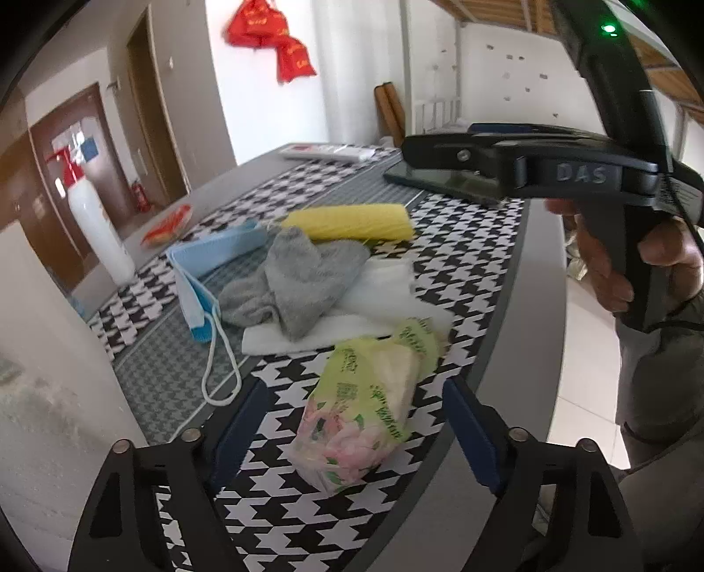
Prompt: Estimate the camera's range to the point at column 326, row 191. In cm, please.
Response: 32.9

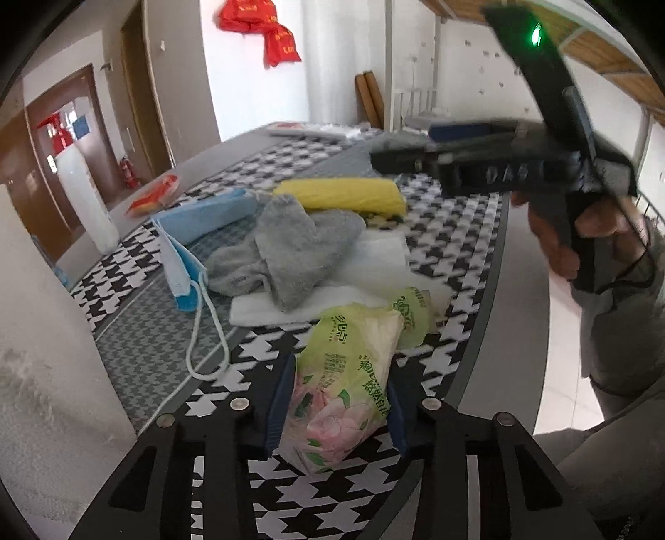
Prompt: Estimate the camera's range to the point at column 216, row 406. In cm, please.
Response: 11.9

